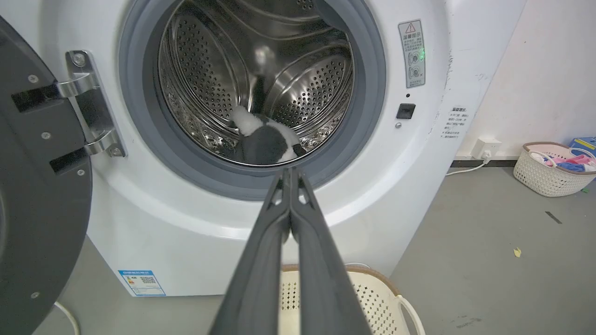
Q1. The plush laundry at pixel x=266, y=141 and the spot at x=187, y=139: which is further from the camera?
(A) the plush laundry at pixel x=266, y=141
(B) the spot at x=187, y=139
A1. A

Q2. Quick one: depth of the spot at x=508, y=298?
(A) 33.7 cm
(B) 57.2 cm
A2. B

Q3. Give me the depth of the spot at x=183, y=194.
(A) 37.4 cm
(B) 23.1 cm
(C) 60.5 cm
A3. A

